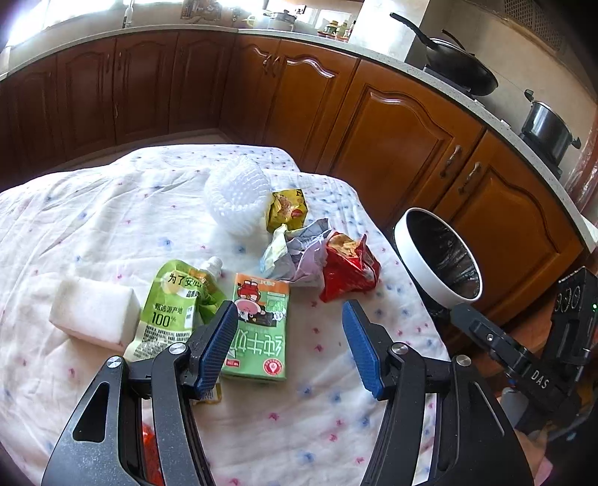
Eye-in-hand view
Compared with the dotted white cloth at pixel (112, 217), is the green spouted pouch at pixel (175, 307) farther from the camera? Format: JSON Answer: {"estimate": false}
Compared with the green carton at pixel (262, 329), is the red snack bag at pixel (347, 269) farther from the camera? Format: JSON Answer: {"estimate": true}
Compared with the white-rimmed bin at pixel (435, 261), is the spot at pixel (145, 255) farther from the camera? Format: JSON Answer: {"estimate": false}
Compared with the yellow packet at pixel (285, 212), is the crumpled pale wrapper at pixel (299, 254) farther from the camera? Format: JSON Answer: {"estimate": false}
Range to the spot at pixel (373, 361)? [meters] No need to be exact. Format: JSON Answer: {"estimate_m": 0.07}
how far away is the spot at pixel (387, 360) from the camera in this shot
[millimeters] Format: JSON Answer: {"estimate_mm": 70}
